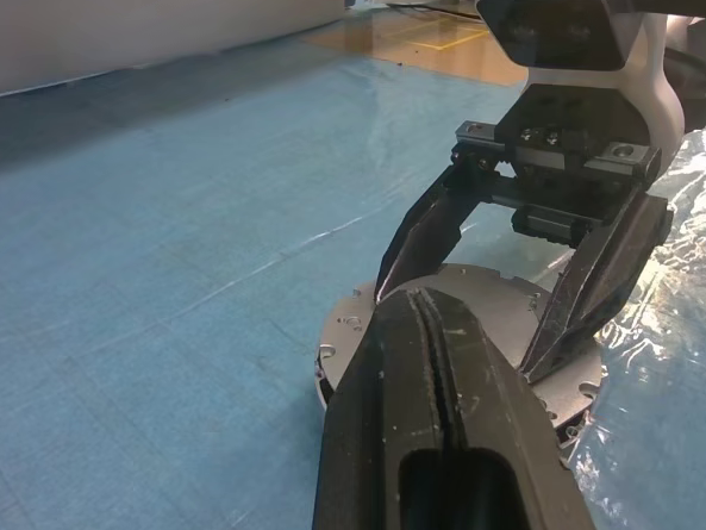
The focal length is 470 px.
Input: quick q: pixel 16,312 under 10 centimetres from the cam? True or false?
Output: false
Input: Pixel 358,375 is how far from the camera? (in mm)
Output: Roughly 71 millimetres.
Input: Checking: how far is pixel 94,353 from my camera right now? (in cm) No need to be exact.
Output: Roughly 21 centimetres.
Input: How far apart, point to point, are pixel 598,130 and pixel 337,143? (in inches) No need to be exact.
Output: Close to 10 inches.
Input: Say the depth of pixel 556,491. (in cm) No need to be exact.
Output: Approximately 6 centimetres.
